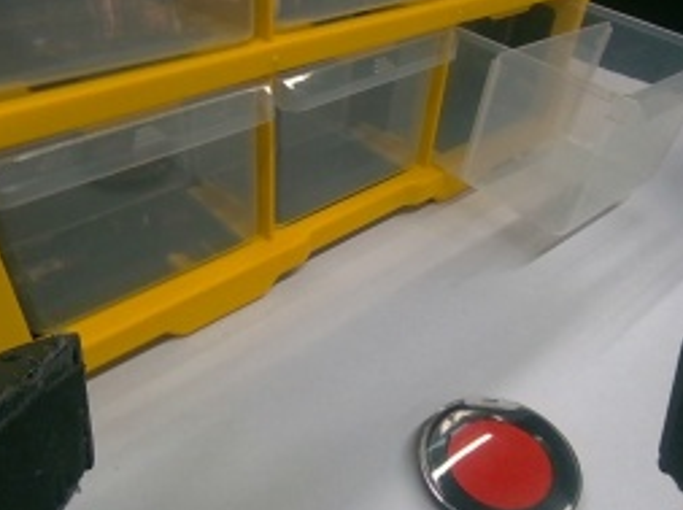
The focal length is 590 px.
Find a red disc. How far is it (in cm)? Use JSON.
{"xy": [500, 462], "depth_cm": 23.2}
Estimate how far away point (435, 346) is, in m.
0.286
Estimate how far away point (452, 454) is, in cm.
23.3
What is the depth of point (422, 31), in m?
0.284
